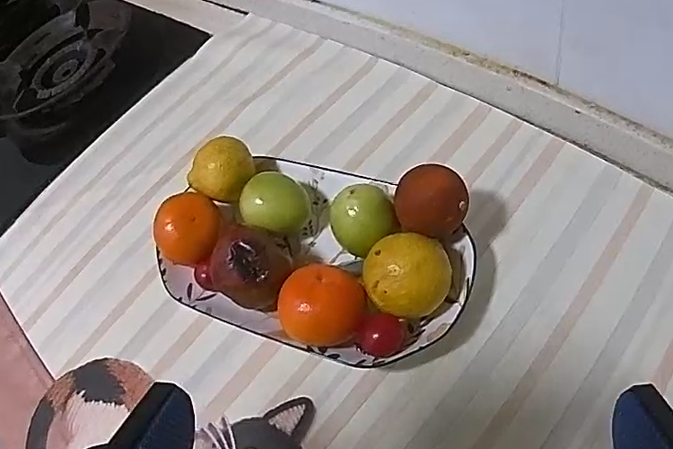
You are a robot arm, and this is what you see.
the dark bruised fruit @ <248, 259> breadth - 5.7 cm
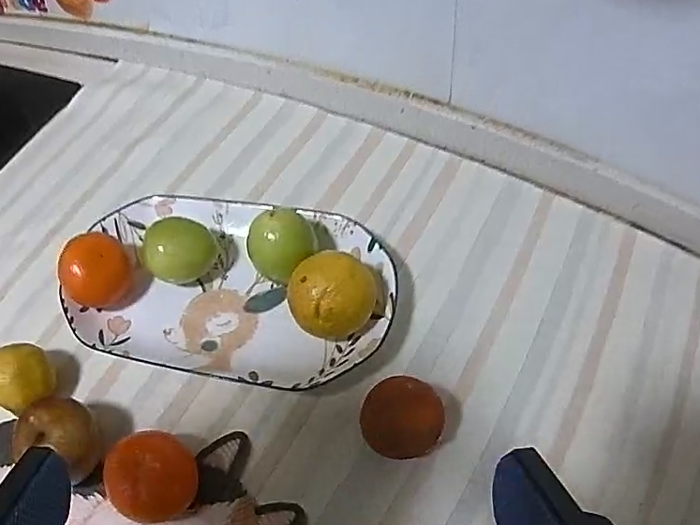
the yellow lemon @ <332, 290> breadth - 6.1 cm
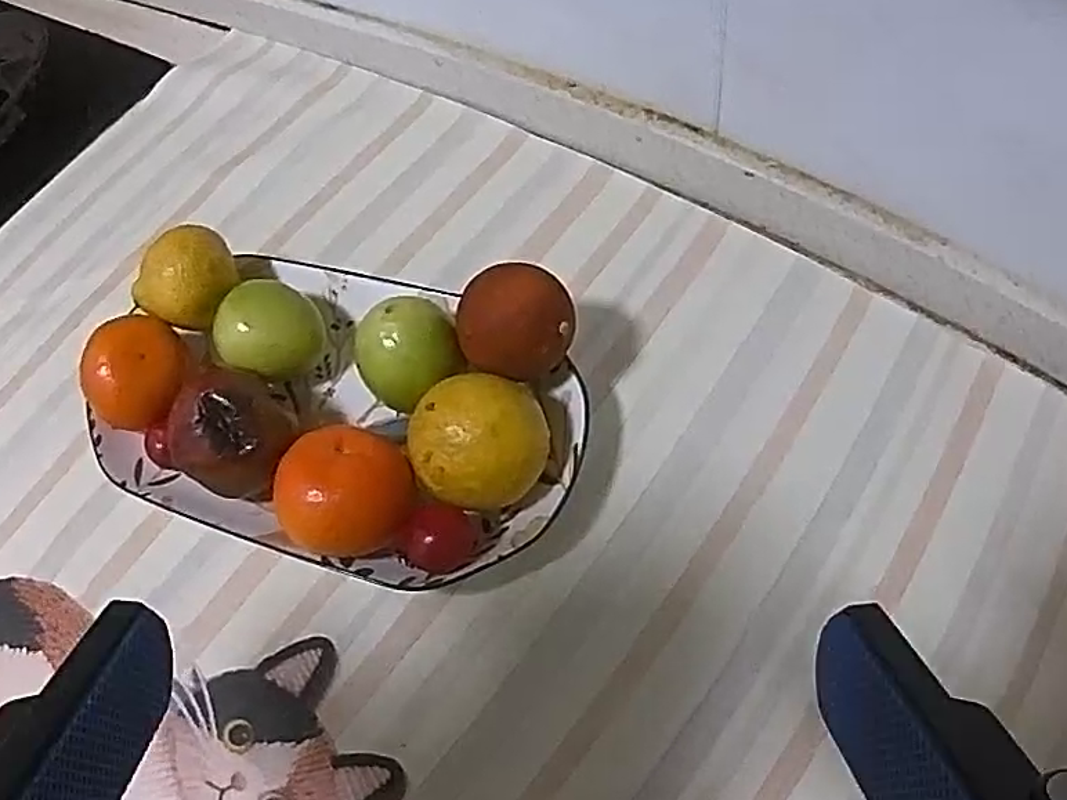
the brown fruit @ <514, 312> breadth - 5.3 cm
